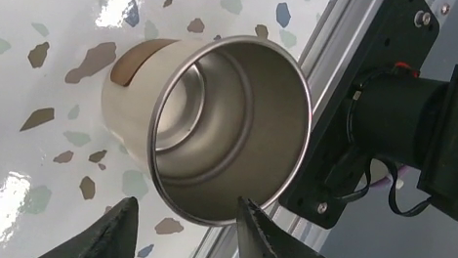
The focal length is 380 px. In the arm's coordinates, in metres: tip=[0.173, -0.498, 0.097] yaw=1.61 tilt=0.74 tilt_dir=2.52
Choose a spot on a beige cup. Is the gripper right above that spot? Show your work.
Beige cup: pixel (210, 116)
Going straight down, the gripper lands at: (181, 196)
Offset right in the picture ≈ 0.048 m
Offset up in the picture ≈ 0.015 m
Picture right, in the arm's axes = (cos(yaw), sin(yaw)) = (cos(1.61), sin(1.61)) = (-0.039, 0.999)
Picture up, in the arm's axes = (-sin(yaw), cos(yaw)) = (-0.999, -0.039)
Move = offset right * picture right + offset up * picture up = 0.048 * (-0.039, 0.999) + 0.015 * (-0.999, -0.039) = (-0.017, 0.047) m
New position = tip + move = (0.173, -0.498) + (-0.017, 0.047) = (0.156, -0.451) m
Length of the move = sqrt((-0.017)^2 + 0.047^2) = 0.050 m
Lined up (within 0.02 m)? 0.050 >= 0.02, so no
